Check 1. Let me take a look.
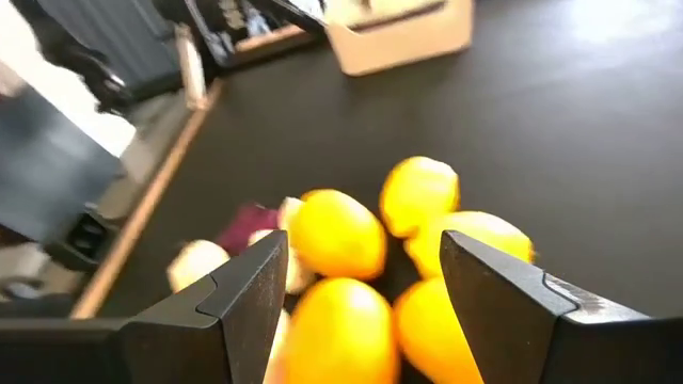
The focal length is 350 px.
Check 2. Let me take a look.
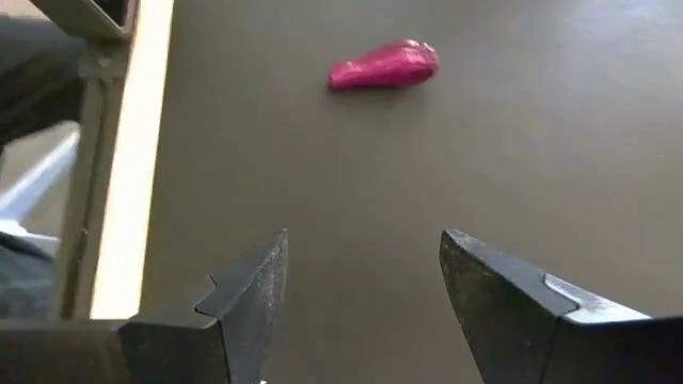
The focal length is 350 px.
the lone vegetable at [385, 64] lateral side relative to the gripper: right
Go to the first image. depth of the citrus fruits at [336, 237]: 230 mm
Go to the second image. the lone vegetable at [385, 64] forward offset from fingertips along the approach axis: 107 mm
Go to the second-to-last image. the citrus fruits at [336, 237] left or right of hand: left
